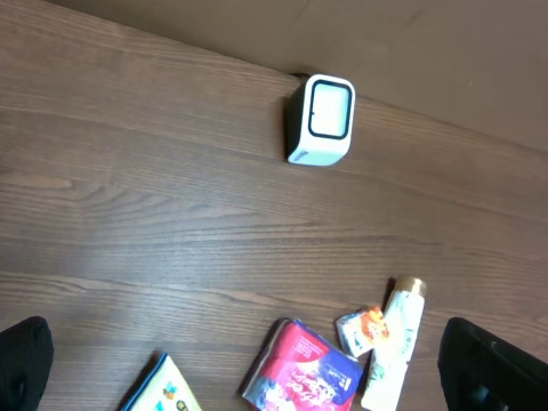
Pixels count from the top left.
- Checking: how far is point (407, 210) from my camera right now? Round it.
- 0.70 m
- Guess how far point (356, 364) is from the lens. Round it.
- 0.53 m
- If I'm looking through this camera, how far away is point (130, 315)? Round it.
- 0.46 m
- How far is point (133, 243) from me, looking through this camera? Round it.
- 0.48 m
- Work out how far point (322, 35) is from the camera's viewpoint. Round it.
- 0.57 m
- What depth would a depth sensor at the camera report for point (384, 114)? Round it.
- 0.73 m
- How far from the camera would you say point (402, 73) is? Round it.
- 0.65 m
